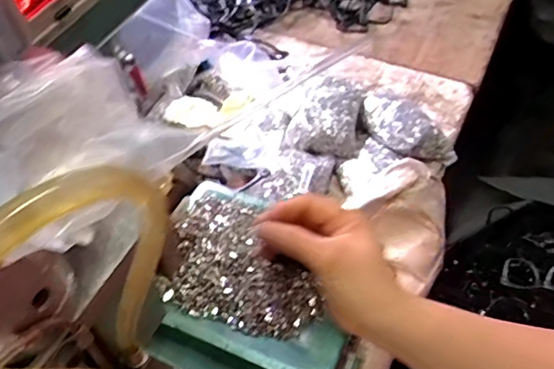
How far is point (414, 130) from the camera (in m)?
0.61
